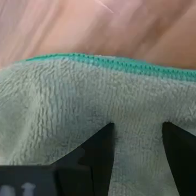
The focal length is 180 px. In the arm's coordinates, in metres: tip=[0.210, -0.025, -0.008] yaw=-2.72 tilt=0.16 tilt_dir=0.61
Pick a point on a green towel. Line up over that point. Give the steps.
Green towel: at (137, 130)
Spot straight below the gripper: (137, 129)
Error right in the image ≈ 0.001 m
Error up in the image ≈ -0.001 m
Image right, in the arm's axes = (cos(yaw), sin(yaw)) = (cos(-2.72), sin(-2.72)) = (-0.912, -0.409)
Image up, in the arm's axes = (-sin(yaw), cos(yaw)) = (0.409, -0.912)
Move = error right × image right + error up × image up = 0.001 × (-0.912, -0.409) + (-0.001) × (0.409, -0.912) = (-0.001, 0.001) m
Goal = tip + move = (0.210, -0.025) + (-0.001, 0.001) = (0.209, -0.024) m
Distance to move = √((-0.001)² + 0.001²) = 0.001 m
Lined up to begin with (within 0.02 m)? 0.001 < 0.02, so yes
